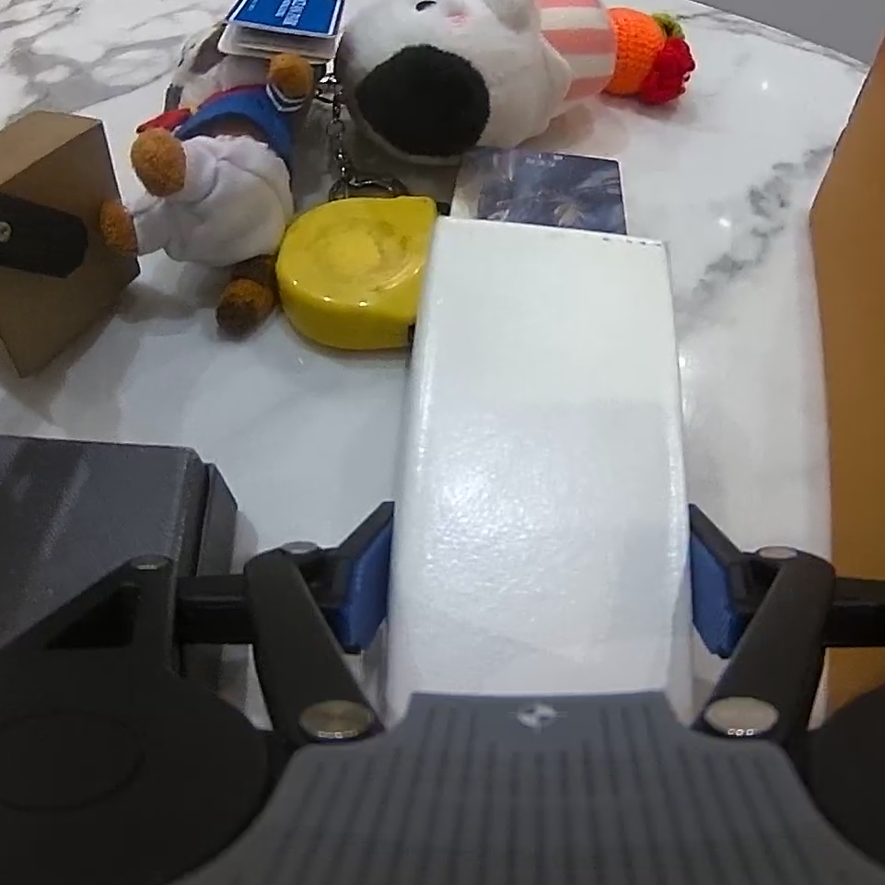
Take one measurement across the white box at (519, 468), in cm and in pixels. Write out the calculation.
Physical size ≈ 5.1 cm
Edges: (398, 468), (683, 470)
Size in the image = sqrt((683 - 398)^2 + (470 - 468)^2) = 285 px
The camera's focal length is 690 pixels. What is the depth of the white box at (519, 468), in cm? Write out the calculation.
Depth = focal length * physical size / size in the image = 690 * 5.1 / 285 = 12.3 cm
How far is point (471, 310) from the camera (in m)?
0.13
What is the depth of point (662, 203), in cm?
26.4
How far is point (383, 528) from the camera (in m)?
0.12
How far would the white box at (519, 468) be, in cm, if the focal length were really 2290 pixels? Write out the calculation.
Depth = focal length * physical size / size in the image = 2290 * 5.1 / 285 = 41.0 cm
